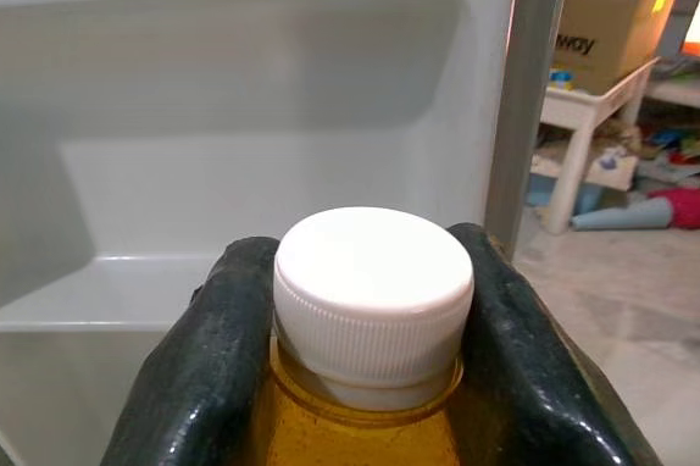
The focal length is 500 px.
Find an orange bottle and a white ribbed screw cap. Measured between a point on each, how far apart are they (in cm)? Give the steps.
Orange bottle: at (370, 451), depth ≈ 6.9 cm
White ribbed screw cap: at (372, 286), depth ≈ 6.4 cm
Gap in the image plane ≈ 2.4 cm
Depth gap = 6.9 - 6.4 = 0.5 cm
Total distance = √(gap in the image plane² + depth gap²) = √(2.4² + 0.5²) = 2.5 cm
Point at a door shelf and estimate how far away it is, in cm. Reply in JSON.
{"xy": [109, 299], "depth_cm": 33.4}
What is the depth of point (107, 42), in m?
0.265
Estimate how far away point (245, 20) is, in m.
0.253
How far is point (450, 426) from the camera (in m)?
0.073
